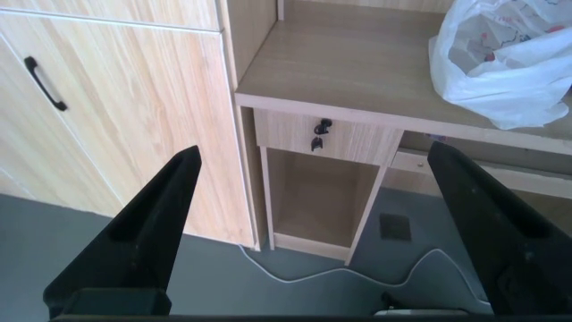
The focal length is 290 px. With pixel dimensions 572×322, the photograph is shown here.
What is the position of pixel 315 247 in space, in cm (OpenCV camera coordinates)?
(10.3, 26.9, 100.7)

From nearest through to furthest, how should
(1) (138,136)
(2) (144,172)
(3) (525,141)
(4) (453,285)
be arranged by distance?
1. (3) (525,141)
2. (1) (138,136)
3. (2) (144,172)
4. (4) (453,285)

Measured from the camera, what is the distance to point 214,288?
39.21 inches

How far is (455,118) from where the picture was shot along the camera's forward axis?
495 millimetres

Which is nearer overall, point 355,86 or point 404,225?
point 355,86

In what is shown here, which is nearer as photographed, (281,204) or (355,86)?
(355,86)

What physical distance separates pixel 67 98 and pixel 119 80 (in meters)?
0.178

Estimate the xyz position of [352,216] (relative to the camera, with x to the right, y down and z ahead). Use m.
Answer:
(0.231, 0.166, 1.015)

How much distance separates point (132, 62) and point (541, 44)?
67.8 cm

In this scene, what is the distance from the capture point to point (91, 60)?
55.1 centimetres

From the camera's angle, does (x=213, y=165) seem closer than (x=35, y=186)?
Yes

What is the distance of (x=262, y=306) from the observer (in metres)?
0.959

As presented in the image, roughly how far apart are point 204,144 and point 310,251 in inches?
23.03

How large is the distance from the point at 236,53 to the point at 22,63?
0.467 metres

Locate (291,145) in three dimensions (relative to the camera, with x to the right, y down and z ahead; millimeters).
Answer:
(13, -49, 618)

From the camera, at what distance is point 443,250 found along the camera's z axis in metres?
1.046

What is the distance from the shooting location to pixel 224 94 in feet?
1.773

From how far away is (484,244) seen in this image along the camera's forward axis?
92 mm

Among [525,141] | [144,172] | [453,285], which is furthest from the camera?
[453,285]

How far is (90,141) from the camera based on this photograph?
2.490ft

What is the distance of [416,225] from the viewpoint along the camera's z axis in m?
1.107

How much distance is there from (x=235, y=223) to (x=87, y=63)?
22.03 inches

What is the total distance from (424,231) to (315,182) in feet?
1.457
